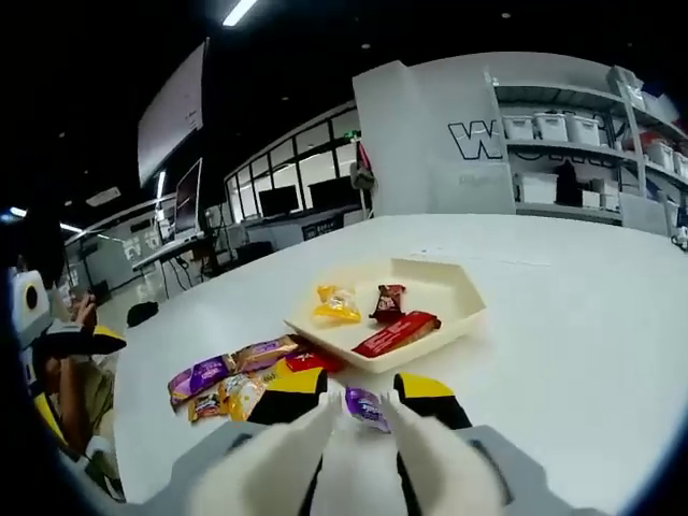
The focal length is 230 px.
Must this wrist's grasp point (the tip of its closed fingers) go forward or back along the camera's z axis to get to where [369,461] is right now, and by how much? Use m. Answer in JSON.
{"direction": "back", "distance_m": 0.027}

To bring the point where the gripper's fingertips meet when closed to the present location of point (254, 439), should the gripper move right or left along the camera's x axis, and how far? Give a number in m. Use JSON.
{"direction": "left", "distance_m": 0.040}

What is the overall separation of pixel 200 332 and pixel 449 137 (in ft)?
9.007

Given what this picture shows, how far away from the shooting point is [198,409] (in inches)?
5.14

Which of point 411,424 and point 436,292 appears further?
point 436,292

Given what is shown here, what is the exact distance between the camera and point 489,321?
20.7 cm

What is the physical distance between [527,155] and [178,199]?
112.32 inches

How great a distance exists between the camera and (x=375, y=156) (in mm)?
2511

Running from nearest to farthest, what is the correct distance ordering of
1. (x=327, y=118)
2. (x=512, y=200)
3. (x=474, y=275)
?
(x=474, y=275)
(x=512, y=200)
(x=327, y=118)

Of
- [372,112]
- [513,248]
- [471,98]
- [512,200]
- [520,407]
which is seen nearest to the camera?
[520,407]

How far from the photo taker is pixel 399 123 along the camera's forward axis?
222.8 cm

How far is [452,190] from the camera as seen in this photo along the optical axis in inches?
40.92

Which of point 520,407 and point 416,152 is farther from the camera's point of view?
point 416,152

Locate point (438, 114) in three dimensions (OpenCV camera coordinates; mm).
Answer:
(930, -1786, 2034)

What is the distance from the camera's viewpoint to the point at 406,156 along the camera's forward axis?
2.353m

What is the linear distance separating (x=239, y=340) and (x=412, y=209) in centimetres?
256.7

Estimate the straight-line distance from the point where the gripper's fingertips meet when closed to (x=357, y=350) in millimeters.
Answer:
59

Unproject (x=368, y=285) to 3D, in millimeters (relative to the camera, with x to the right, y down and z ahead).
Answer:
(16, 22, 326)

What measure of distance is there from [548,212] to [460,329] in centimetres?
209.8

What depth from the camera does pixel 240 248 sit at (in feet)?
8.052

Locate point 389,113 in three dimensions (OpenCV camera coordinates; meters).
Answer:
(0.391, -1.873, 2.224)

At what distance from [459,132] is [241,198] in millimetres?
5058

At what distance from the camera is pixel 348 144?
3.347 metres

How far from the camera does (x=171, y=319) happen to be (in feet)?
1.070

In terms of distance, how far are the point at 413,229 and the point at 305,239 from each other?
1.657m

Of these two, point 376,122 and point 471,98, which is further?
point 376,122

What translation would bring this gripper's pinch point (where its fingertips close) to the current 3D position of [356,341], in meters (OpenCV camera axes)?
(-0.012, 0.015, 0.088)
